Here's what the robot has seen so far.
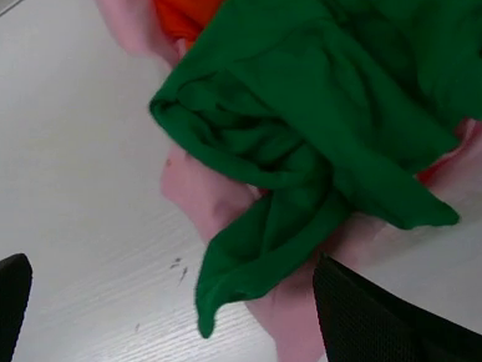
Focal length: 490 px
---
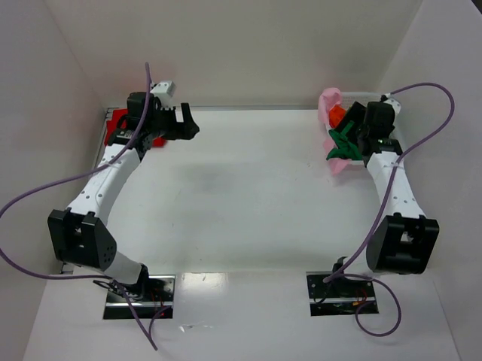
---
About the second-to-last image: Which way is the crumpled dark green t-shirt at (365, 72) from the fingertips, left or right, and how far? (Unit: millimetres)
right: 95
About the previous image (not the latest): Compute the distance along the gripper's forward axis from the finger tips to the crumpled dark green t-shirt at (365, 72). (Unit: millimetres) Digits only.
131
